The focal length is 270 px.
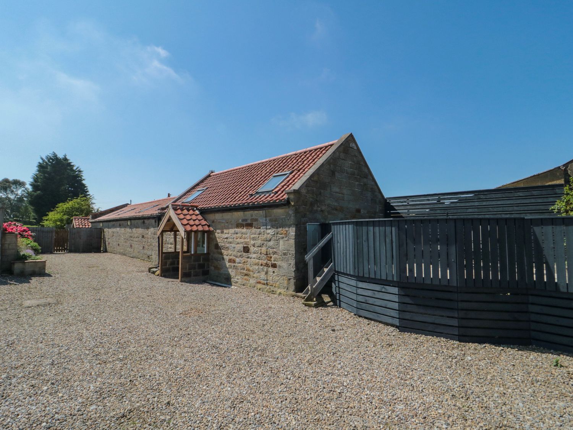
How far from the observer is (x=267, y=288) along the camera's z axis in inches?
360

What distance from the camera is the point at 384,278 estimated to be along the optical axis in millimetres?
5738

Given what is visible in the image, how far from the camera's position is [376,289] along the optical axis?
5.95 m

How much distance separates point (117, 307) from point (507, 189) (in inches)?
552

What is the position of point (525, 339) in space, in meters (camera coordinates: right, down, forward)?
(4.15, 2.16, 4.71)

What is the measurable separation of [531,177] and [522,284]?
19.8 meters

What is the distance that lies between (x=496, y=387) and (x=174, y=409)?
160 inches

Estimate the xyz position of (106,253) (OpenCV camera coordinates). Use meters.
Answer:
(-14.93, 3.19, 22.44)

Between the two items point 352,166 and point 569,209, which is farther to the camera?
point 352,166

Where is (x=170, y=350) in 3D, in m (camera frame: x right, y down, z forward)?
(-1.97, 2.30, 4.61)

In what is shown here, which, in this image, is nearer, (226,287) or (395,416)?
(395,416)

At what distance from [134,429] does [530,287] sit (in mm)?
6128

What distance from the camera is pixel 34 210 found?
4275cm

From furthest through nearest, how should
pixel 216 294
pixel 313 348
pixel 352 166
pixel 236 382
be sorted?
pixel 352 166
pixel 216 294
pixel 313 348
pixel 236 382

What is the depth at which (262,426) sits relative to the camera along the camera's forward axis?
111 inches

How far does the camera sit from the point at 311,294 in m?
7.63

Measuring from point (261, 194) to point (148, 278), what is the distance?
6119 mm

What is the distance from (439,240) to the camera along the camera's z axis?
17.1 feet

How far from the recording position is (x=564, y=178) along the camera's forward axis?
12680mm

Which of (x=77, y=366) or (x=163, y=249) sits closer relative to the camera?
(x=77, y=366)

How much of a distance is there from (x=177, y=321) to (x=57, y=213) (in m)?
41.9

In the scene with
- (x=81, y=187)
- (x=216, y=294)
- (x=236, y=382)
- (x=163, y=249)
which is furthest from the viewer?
(x=81, y=187)

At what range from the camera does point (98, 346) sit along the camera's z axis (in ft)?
15.5
